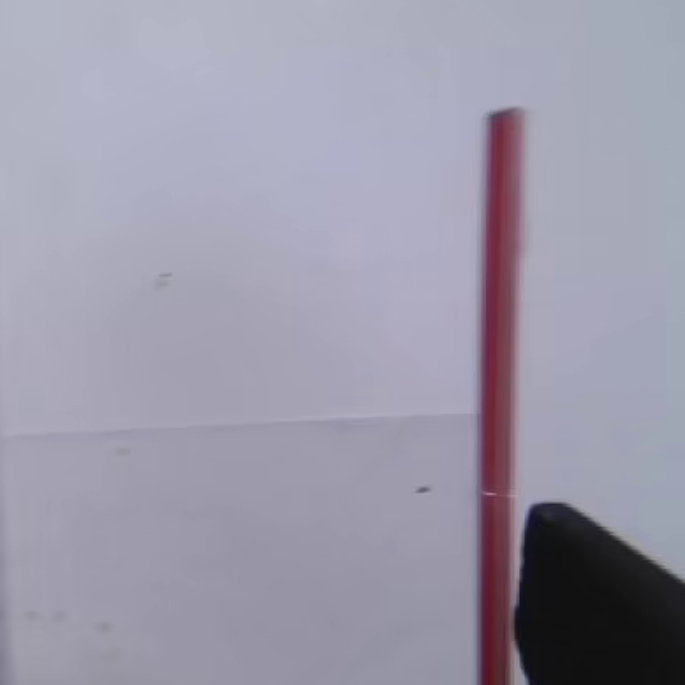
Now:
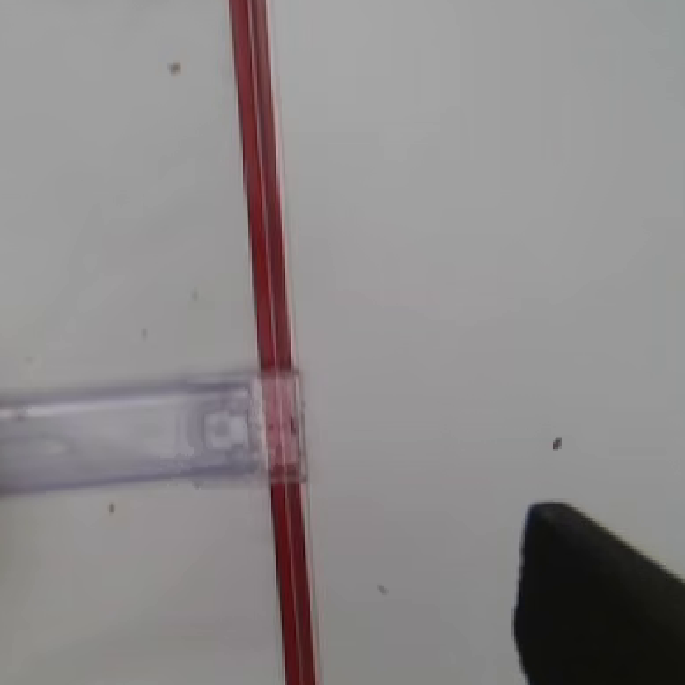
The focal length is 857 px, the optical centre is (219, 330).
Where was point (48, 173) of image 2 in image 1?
[296, 582]
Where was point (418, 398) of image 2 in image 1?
out of view
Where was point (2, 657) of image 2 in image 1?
out of view
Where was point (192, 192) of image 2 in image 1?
[430, 600]
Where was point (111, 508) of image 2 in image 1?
out of view
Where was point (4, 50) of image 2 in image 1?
[265, 475]
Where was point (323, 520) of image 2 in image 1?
out of view
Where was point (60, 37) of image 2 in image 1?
[317, 465]
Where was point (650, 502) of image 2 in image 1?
out of view
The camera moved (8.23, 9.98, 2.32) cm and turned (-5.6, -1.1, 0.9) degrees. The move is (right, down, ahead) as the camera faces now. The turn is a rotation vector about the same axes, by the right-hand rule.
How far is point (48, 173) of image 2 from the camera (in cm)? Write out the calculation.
Match in image 1: (296, 582)
Lens distortion: small
With the camera's turn undone = (296, 582) rotated by (5.6, 1.1, -0.9) degrees = (314, 492)
Disparity in y = 492 - 173 = 319 px
Pixels from centre = 492 - 330 = 162 px
Depth = (focal length * move down - pixels from centre * move ahead) / disparity = (857 * 9.98 - 162 * 2.32) / 319 = (8552.86 - 375.84) / 319 = 8177.02 / 319 = 25.6 cm
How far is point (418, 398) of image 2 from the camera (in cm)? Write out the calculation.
Match in image 1: out of view, so can't triangulate
Depth ≈ 27.5 cm
